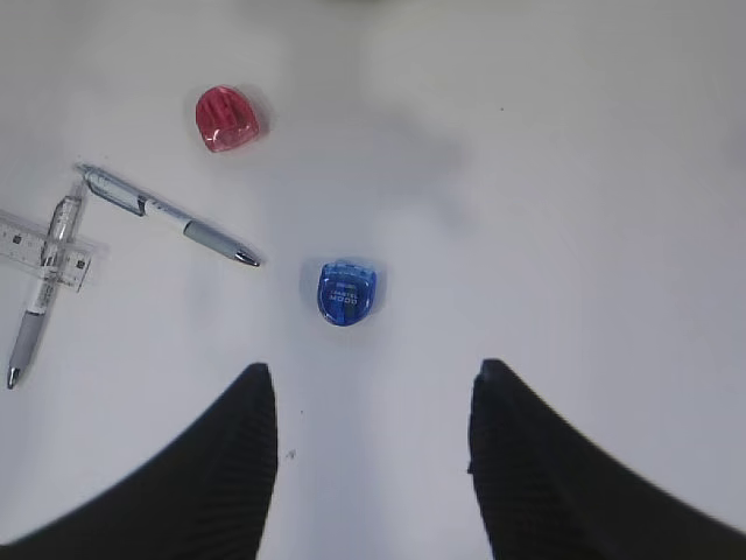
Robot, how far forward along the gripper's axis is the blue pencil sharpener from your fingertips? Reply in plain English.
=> The approach depth from the fingertips to the blue pencil sharpener is about 0.229 metres.
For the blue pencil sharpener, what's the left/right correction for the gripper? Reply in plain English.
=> The left/right gap between the gripper fingers and the blue pencil sharpener measures 0.013 metres left.
